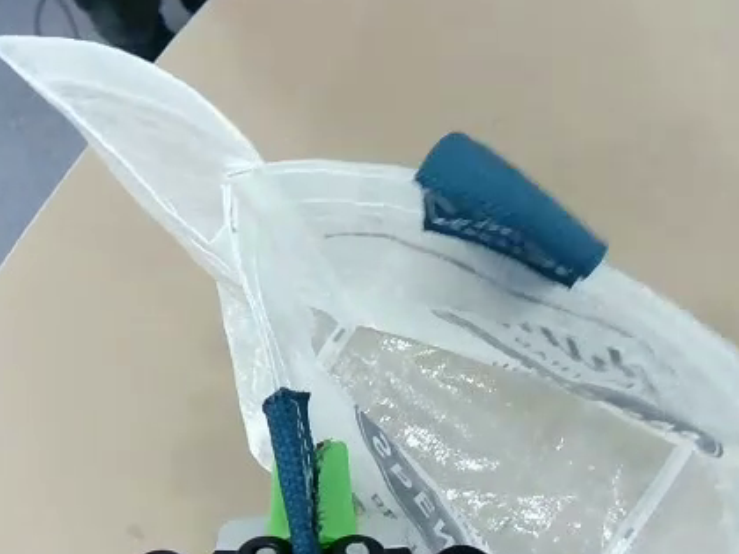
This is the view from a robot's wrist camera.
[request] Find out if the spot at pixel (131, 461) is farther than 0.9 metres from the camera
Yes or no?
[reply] no
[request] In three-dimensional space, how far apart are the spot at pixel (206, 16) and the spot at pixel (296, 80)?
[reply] about 0.076 metres
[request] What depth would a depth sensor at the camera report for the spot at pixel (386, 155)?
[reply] about 0.375 metres
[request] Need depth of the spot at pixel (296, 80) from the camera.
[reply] about 0.377 metres
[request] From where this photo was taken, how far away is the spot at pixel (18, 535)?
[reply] about 0.366 metres
